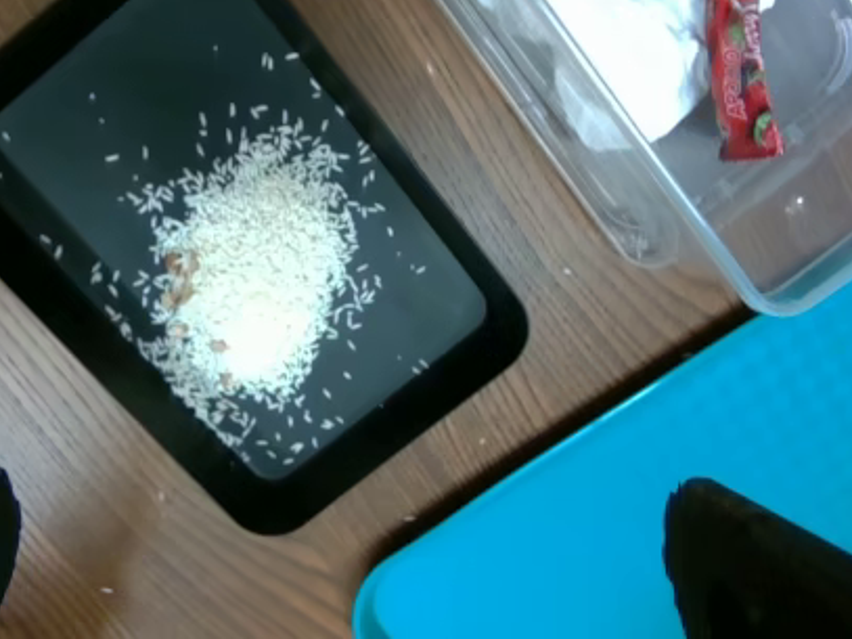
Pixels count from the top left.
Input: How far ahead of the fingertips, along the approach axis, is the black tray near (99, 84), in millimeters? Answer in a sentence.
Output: The forward offset of the black tray near (99, 84) from the gripper's fingertips along the tool axis is 277 millimeters.
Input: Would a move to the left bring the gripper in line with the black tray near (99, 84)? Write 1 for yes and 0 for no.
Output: 1
